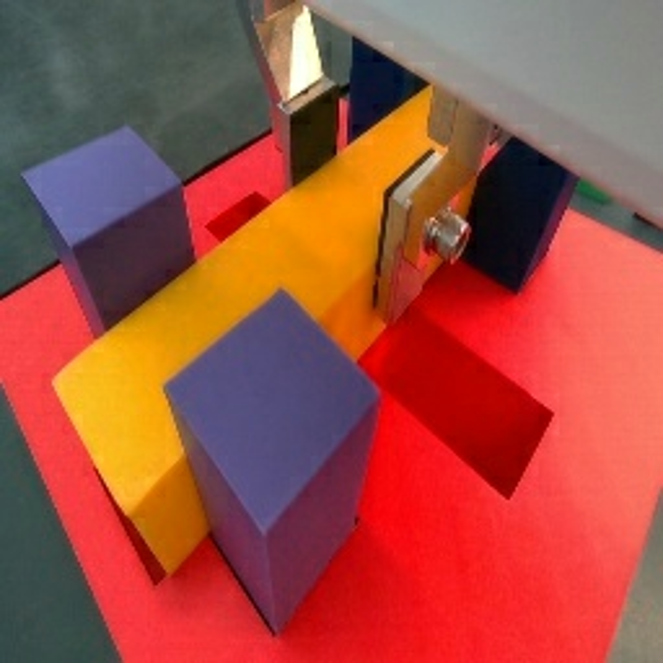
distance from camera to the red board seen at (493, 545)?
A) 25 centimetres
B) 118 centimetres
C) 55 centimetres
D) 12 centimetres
D
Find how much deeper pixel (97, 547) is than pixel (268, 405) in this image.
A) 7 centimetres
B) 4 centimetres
B
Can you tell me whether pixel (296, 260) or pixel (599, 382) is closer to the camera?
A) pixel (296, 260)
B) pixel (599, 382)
A
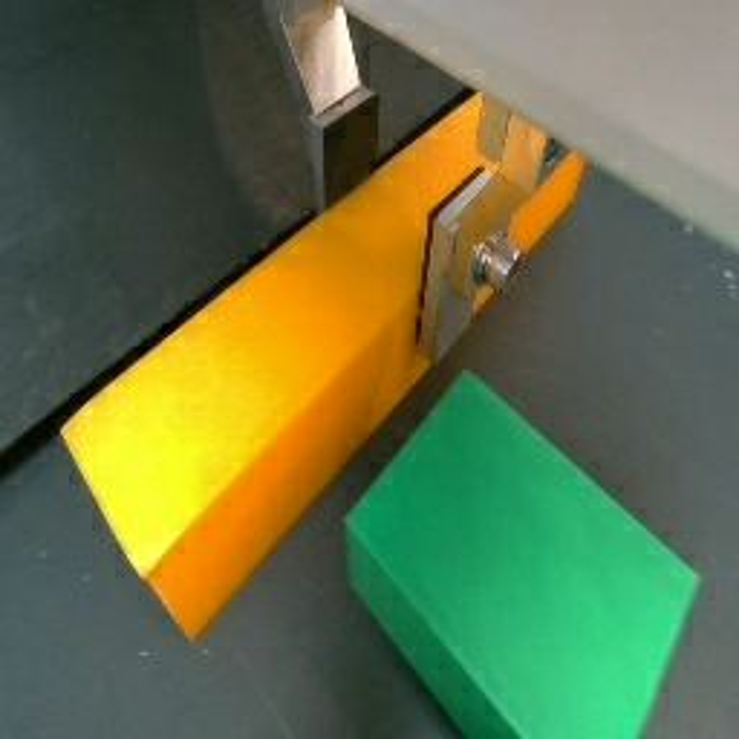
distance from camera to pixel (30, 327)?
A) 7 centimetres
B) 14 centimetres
B
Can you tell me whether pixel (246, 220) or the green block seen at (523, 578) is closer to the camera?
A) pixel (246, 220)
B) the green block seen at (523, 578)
B
